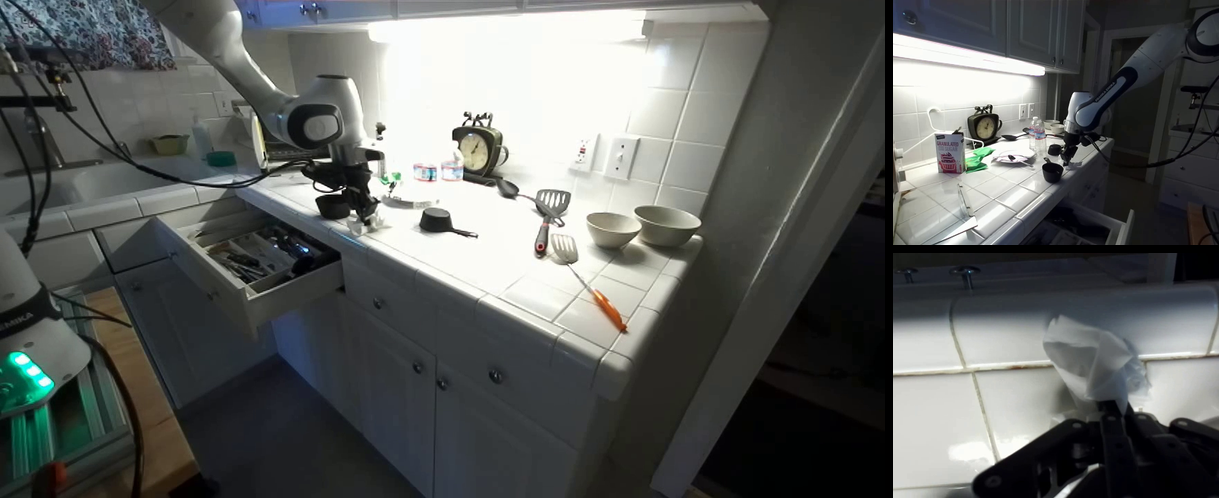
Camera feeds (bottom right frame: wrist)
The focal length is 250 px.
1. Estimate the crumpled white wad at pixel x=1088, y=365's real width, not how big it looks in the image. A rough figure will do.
5 centimetres
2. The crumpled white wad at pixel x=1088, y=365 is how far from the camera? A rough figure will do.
15 centimetres
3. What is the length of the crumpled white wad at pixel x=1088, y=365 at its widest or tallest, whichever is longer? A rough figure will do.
7 centimetres
